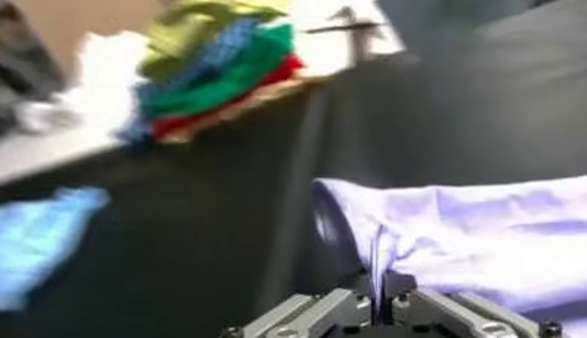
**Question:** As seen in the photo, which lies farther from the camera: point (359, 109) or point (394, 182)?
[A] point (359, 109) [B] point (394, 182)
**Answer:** [A]

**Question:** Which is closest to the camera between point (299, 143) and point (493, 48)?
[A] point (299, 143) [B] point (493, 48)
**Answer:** [A]

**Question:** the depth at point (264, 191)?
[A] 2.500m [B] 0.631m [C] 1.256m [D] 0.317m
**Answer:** [D]

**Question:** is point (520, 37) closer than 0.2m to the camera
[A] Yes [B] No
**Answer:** [B]

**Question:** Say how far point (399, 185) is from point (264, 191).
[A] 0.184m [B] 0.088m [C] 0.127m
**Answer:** [B]

